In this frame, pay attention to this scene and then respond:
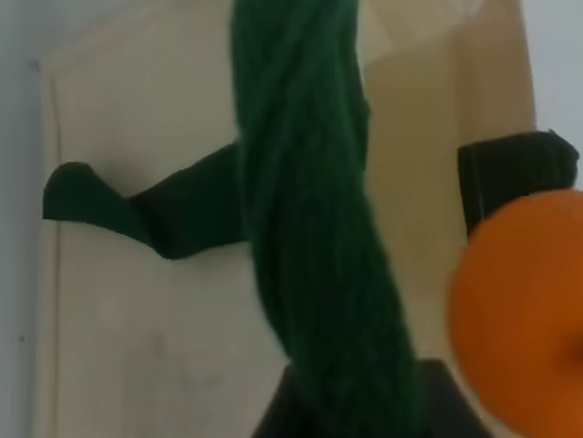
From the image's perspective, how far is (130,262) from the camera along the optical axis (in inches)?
16.03

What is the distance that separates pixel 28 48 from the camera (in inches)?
18.47

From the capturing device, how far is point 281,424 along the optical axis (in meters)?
0.102

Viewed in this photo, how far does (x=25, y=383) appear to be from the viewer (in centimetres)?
42.8

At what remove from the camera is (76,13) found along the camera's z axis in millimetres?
474

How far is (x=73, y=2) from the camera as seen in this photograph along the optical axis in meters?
0.475

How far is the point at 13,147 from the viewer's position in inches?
17.91

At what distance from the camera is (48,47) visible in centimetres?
46.9
